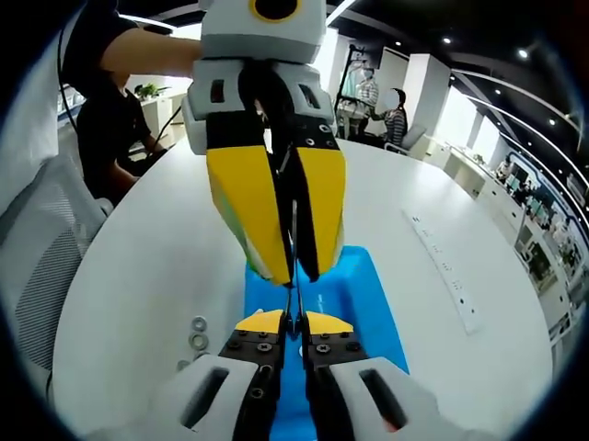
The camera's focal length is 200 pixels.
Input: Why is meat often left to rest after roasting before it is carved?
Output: Resting helps the meat hold on to its juices when it is cut.
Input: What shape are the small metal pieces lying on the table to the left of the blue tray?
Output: They are round rings with a hole in the middle.
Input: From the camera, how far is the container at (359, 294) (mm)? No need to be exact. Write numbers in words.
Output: One hundred eighty-eight millimetres.
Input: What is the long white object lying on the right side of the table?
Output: It is a power strip.
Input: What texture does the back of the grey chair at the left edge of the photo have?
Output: It has a fine mesh texture.
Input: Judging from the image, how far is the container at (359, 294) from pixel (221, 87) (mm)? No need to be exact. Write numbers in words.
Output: Two hundred nine millimetres.
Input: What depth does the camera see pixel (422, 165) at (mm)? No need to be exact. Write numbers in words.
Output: Seven hundred twenty-five millimetres.
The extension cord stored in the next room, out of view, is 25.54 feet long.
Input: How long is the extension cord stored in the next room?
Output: 25.54 feet
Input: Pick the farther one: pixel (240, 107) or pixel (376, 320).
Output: Pixel (376, 320).
